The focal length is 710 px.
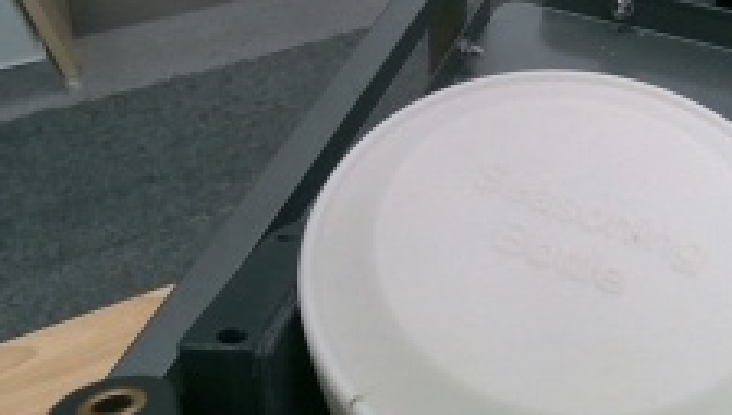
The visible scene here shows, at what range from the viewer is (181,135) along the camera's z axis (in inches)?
61.45

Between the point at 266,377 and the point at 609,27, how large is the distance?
336 mm

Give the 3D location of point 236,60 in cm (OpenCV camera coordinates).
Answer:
(-28.8, -33.8, 171.0)

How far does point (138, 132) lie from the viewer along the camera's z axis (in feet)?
5.180

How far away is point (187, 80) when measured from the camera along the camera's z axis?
66.07 inches

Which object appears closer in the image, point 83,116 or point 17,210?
point 17,210

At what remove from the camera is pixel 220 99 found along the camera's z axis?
1.622m

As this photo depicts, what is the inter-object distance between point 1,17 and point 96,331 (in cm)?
143.5

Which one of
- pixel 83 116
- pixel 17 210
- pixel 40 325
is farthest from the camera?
pixel 83 116

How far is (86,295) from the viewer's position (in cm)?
131.4

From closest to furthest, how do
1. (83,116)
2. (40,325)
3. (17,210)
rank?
(40,325)
(17,210)
(83,116)

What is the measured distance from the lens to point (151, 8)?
186.8cm

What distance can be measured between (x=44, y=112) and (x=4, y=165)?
0.156 m

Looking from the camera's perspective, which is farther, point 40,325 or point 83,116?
point 83,116

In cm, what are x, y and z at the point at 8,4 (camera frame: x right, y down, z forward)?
(-72.4, -41.6, 159.3)

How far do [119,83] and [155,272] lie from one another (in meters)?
0.561

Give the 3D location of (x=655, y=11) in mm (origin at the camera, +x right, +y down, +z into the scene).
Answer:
(147, -100, 345)

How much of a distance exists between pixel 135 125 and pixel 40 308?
17.94 inches

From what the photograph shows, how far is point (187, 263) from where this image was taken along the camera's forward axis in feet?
4.384

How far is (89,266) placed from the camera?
1356mm

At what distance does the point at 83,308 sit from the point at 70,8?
3.069 feet

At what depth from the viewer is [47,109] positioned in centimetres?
165.8
